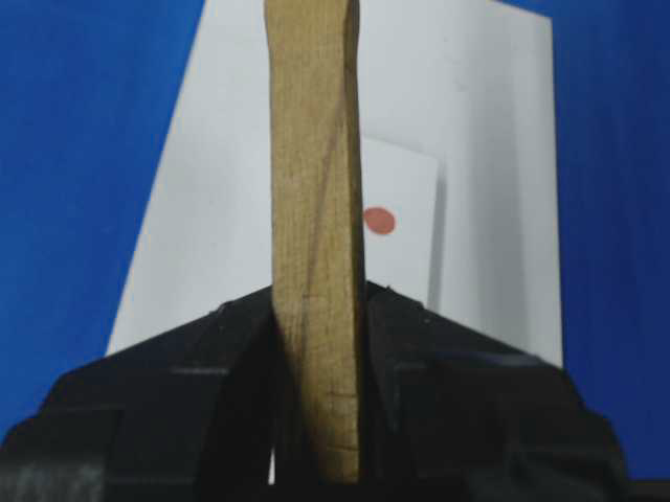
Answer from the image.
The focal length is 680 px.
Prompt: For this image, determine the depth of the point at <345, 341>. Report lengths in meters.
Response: 0.123 m.

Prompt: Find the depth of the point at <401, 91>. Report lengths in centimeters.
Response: 40.2 cm.

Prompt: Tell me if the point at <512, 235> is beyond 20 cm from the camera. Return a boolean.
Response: True

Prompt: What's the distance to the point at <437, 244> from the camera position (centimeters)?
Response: 36.7 cm.

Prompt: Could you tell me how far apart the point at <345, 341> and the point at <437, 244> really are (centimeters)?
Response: 25.2 cm.

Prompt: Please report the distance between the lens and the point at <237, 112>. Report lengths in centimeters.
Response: 36.6 cm.

